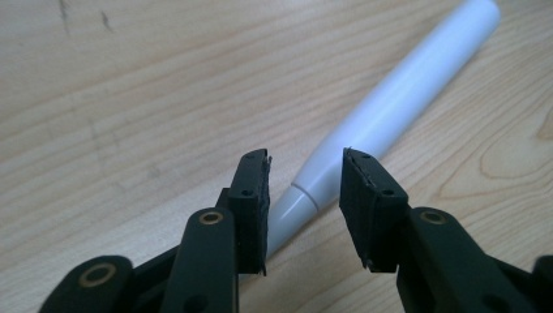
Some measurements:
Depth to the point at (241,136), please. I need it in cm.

14.1 cm

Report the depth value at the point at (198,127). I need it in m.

0.141 m

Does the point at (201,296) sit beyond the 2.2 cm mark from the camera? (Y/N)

Y

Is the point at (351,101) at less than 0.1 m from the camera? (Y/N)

N

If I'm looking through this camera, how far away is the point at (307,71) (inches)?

6.2 in

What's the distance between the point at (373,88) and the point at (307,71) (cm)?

3.8 cm

